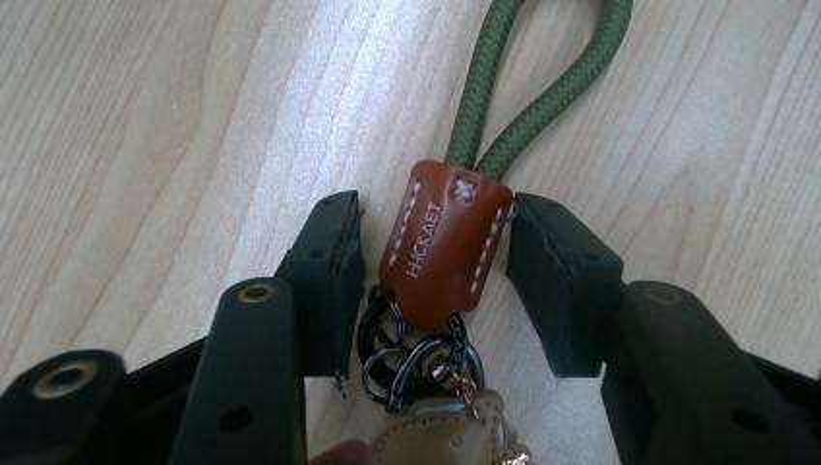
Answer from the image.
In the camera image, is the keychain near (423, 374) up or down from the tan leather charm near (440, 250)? down
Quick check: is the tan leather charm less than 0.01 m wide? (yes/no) no
